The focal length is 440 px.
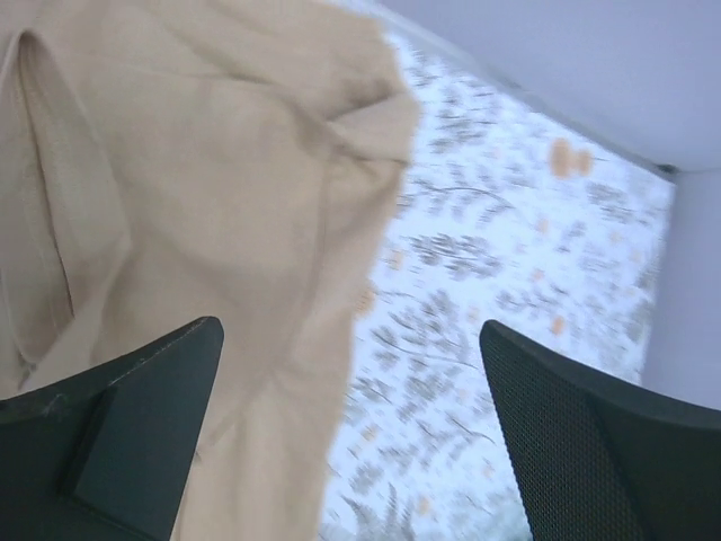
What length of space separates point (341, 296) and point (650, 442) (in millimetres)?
236

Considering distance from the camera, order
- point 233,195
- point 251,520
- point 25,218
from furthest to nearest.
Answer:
point 251,520, point 233,195, point 25,218

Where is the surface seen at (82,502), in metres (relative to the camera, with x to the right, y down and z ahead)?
(-0.046, 0.039, 0.075)

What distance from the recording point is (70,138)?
202mm

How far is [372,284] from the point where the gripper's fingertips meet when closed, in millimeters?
160

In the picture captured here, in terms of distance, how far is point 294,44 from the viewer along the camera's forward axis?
25.7cm

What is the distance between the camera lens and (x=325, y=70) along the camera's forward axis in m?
0.270

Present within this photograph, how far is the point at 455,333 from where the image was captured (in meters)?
0.360

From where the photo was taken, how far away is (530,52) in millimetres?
323

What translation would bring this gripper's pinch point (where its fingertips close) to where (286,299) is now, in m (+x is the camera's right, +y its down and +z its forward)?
(-0.039, -0.003, 0.123)

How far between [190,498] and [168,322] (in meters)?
0.098

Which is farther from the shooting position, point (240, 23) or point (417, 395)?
point (417, 395)

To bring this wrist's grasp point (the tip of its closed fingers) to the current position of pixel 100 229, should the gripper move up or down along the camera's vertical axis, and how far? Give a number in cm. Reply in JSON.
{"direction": "up", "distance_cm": 4.0}

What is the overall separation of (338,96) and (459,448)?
29.8 cm

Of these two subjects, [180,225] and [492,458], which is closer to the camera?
[180,225]

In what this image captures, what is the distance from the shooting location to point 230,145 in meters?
0.243

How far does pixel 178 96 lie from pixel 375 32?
139 millimetres

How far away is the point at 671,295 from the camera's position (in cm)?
57.6

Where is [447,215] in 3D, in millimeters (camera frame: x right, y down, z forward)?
(74, -45, 342)

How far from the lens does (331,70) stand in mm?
273

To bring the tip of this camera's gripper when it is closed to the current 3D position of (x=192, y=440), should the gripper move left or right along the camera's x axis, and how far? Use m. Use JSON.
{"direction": "left", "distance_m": 0.044}

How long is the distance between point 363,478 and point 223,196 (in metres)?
0.223

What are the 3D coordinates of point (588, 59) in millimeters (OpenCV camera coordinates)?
(174, -158, 320)

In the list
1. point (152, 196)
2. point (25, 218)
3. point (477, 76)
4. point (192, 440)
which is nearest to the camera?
point (192, 440)

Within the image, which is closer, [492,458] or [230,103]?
[230,103]

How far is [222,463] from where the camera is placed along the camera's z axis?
250mm

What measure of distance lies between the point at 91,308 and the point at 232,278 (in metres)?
0.073
